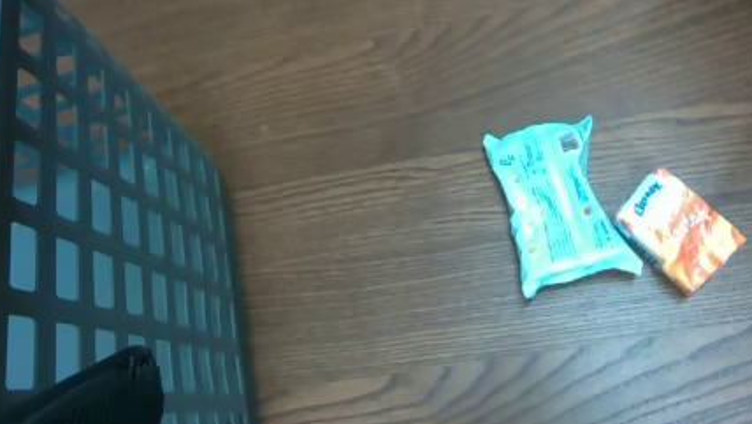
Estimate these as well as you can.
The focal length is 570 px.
<question>Is the packet near (570, 243) on the left or right of the gripper as seen in the photo? Tell me briefly.</question>
<answer>Right for the packet near (570, 243).</answer>
<question>how far is the packet near (570, 243) in front of gripper along the direction its pointing
Give it in centimetres. Tell me briefly.</question>
<answer>The packet near (570, 243): 26.1 cm.</answer>
